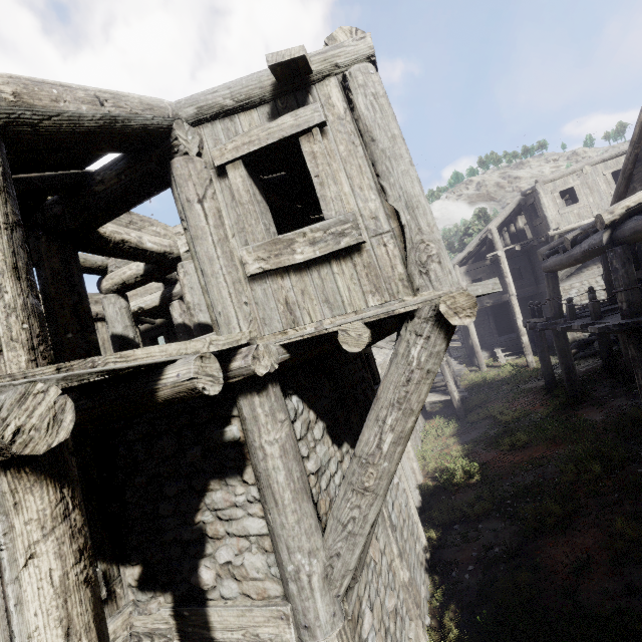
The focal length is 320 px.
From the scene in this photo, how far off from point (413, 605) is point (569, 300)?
32.8 ft

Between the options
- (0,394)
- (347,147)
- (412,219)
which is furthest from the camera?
(347,147)

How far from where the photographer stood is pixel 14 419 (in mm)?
1321

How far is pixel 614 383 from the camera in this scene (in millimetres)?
12117

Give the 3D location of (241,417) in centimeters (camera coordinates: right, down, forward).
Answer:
(-87, 106, 351)

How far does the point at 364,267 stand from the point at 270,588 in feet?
11.6

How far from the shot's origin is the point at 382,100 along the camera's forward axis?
3.11 m

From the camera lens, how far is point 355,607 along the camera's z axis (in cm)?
380

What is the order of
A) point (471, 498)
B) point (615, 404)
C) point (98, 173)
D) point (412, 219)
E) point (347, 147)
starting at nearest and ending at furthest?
point (412, 219) → point (347, 147) → point (98, 173) → point (471, 498) → point (615, 404)

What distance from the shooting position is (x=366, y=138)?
3.13m

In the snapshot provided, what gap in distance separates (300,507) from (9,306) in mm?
2979

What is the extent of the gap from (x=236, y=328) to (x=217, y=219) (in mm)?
1279

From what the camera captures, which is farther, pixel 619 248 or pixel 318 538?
pixel 619 248

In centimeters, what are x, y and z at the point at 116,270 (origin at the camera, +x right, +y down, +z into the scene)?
(-467, -116, 734)

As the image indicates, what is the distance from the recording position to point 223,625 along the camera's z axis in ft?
11.5

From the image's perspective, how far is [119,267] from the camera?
7.31 meters

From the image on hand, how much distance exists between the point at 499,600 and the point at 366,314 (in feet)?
20.7

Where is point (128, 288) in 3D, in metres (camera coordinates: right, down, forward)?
(-4.42, -0.75, 7.39)

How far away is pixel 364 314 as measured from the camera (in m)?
3.13

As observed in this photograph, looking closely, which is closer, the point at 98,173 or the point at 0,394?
the point at 0,394

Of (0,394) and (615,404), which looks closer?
(0,394)

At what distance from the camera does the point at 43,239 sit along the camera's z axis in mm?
4348

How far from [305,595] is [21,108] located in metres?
4.56
